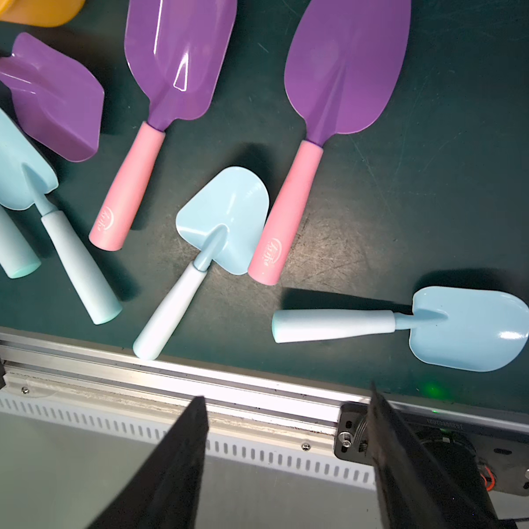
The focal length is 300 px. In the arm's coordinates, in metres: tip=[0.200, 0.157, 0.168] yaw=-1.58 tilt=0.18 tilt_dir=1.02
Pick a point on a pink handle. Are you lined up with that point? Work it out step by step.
Pink handle: at (286, 211)
Spot straight below the gripper: (314, 241)
Gap right in the picture: about -0.019 m
Gap up in the picture: about 0.029 m
Picture right, in the arm's axes = (cos(yaw), sin(yaw)) = (cos(-1.58), sin(-1.58)) = (-0.009, -1.000)
Picture up, in the arm's axes = (-sin(yaw), cos(yaw)) = (1.000, -0.009)
Move = gap right * picture right + gap up * picture up = -0.019 * (-0.009, -1.000) + 0.029 * (1.000, -0.009) = (0.029, 0.019) m
New position = tip + move = (0.200, 0.157) + (0.029, 0.019) = (0.229, 0.176) m
Distance to move = sqrt(0.029^2 + 0.019^2) = 0.035 m
Lined up (within 0.02 m)? 0.035 >= 0.02, so no
